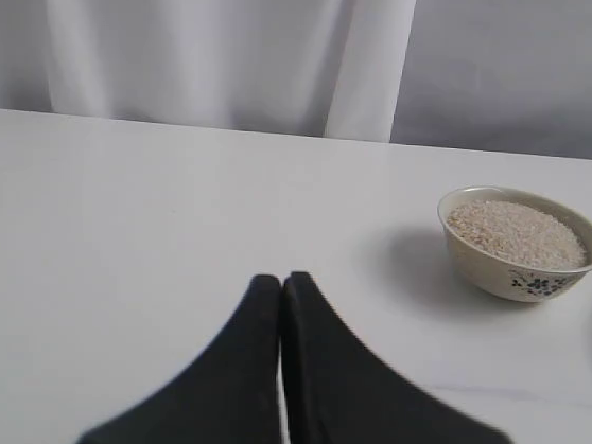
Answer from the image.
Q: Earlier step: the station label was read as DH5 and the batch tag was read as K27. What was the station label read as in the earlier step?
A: The station label was read as DH5.
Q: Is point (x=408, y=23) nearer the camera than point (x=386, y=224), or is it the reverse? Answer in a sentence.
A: Point (x=386, y=224) is nearer the lens.
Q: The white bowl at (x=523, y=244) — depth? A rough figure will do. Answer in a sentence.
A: It's 421 millimetres away.
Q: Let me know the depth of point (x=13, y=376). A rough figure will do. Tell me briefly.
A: Somewhere near 330 millimetres.
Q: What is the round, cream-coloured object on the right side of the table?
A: It is a bowl filled with small light-brown grains.
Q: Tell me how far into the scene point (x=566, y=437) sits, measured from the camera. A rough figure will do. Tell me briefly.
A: Looks like 323 millimetres.
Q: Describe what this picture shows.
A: A dark gripper reaches over a white table that has a bowl of light-brown grains on its right side, with a pale backdrop behind.
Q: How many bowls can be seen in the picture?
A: One bowl.
